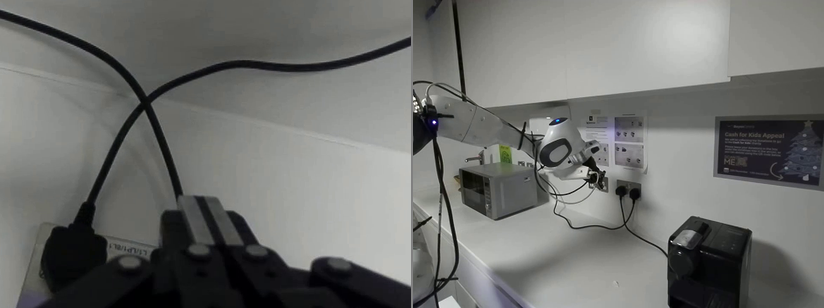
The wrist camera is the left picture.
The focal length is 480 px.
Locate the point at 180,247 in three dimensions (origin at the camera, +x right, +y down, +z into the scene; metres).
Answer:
(-0.007, 0.025, 0.132)

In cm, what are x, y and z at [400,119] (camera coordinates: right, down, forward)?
(17.5, -3.2, 49.5)

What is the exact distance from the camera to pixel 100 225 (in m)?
0.38

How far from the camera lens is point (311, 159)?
0.49m

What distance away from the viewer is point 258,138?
0.49 meters

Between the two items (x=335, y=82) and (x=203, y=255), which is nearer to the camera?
(x=203, y=255)

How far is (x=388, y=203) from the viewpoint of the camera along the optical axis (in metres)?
0.49

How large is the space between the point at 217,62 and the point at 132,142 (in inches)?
4.11

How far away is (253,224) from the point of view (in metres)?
0.43

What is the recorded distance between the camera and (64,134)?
0.43m

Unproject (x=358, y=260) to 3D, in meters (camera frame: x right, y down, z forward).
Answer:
(0.125, 0.091, 0.438)

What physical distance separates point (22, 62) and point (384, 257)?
372 mm

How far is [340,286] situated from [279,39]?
1.091ft

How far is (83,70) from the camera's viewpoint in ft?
1.50

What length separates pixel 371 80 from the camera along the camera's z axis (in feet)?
1.51

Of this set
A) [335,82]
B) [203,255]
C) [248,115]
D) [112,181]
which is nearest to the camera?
[203,255]

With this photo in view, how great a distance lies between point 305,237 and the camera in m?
0.44

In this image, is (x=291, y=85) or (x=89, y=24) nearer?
(x=89, y=24)

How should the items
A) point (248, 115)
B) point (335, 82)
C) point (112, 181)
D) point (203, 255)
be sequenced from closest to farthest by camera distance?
point (203, 255) < point (112, 181) < point (335, 82) < point (248, 115)

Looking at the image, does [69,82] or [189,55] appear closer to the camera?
[189,55]

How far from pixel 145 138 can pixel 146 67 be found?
0.215 feet

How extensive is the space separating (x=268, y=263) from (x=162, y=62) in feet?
1.12

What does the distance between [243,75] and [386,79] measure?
0.12 metres
